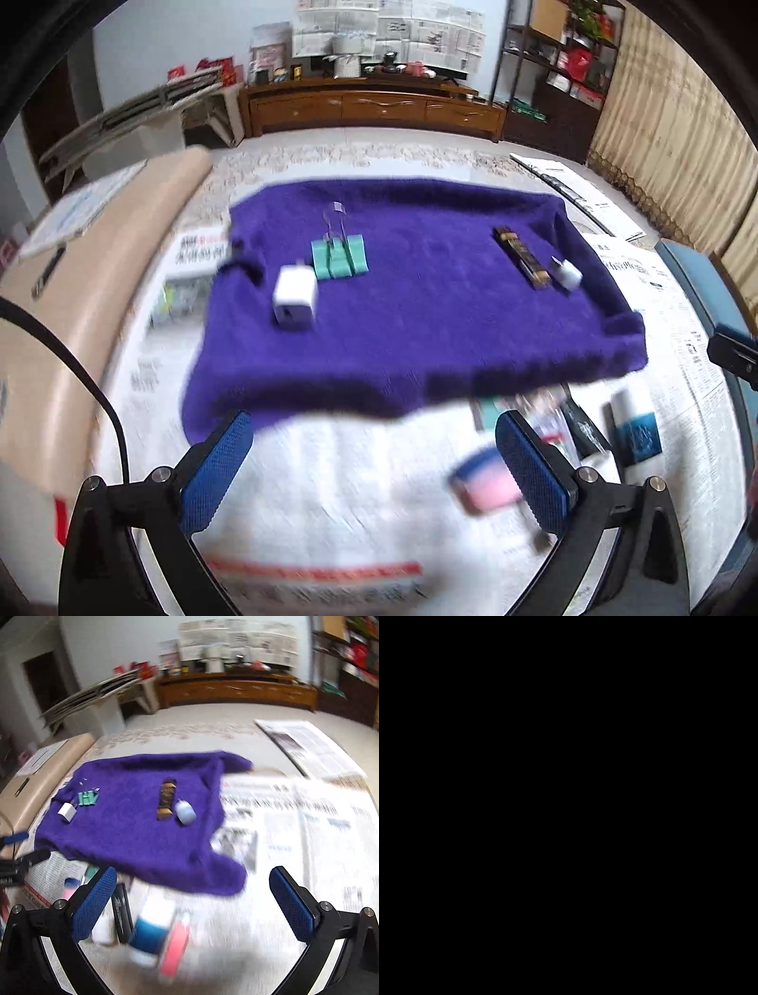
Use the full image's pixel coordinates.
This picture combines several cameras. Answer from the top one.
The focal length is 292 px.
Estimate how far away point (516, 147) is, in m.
1.737
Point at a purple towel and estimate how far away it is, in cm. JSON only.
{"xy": [417, 303], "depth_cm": 21.3}
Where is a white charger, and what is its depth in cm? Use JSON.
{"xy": [295, 299], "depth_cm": 17.8}
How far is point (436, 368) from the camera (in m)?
0.148
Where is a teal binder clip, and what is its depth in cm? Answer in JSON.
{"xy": [339, 256], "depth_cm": 22.0}
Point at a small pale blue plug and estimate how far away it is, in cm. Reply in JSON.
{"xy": [565, 272], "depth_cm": 22.8}
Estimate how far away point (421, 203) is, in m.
0.281
